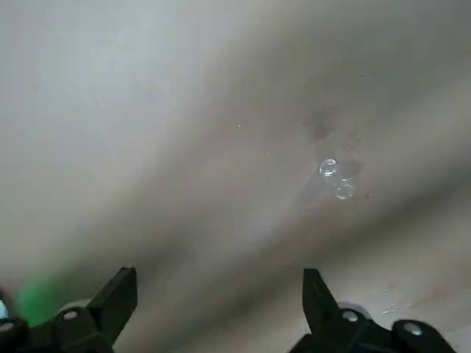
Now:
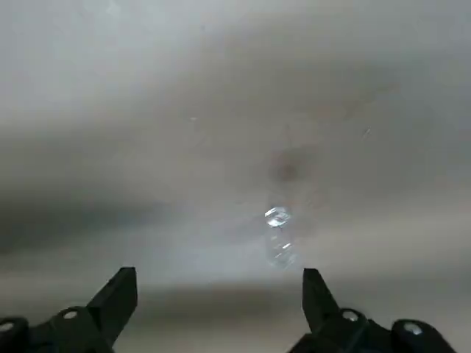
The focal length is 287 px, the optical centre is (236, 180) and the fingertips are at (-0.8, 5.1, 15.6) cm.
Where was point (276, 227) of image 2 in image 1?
[331, 175]
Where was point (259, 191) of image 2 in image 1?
[305, 156]
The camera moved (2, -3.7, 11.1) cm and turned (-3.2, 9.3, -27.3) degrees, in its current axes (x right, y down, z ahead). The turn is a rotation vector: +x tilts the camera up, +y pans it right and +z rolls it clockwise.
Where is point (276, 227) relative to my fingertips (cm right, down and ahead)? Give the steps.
Match in image 1: (331, 175)
Lens distortion: small
Without the rotation = (331, 175) rotated by (3.2, -9.3, 27.3) degrees = (279, 192)
Shift in y = 192 - 227 = -35 px
Pixels from centre = 192 - 180 = 12 px
Depth = (focal length * move down - pixels from centre * move ahead) / shift = (287 * (-3.7) - 12 * 11.1) / (-35) = (-1061.9 - 133.2) / (-35) = -1195.1 / (-35) = 34.1 cm
Right of the camera = (x - centre x) * depth / focal length = (276 - 236) * 34.1 / 287 = 4.8 cm
Down from the camera = (y - centre y) * depth / focal length = (227 - 180) * 34.1 / 287 = 5.6 cm
Offset = (right, down, depth) - fingertips = (4.8, 5.6, 34.1) - (-0.8, 5.1, 15.6) = (5.6, 0.5, 18.5) cm
Between the fingers? no
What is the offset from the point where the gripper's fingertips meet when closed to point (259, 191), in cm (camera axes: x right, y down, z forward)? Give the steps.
Match in image 1: (305, 156)
Lens distortion: small
Without the rotation = (305, 156) rotated by (3.2, -9.3, 27.3) degrees = (266, 164)
Shift in y = 164 - 191 = -27 px
Pixels from centre = 164 - 180 = -16 px
Depth = (focal length * move down - pixels from centre * move ahead) / shift = (287 * (-3.7) - (-16) * 11.1) / (-27) = (-1061.9 - (-177.6)) / (-27) = -884.3 / (-27) = 32.8 cm
Right of the camera = (x - centre x) * depth / focal length = (259 - 236) * 32.8 / 287 = 2.6 cm
Down from the camera = (y - centre y) * depth / focal length = (191 - 180) * 32.8 / 287 = 1.3 cm
Offset = (right, down, depth) - fingertips = (2.6, 1.3, 32.8) - (-0.8, 5.1, 15.6) = (3.4, -3.8, 17.2) cm
Between the fingers? no
